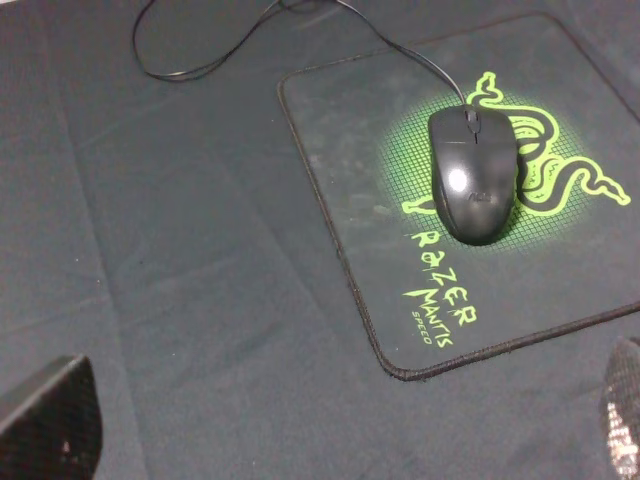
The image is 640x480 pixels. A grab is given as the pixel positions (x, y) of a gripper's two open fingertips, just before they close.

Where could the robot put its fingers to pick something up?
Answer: [[413, 180], [525, 176]]

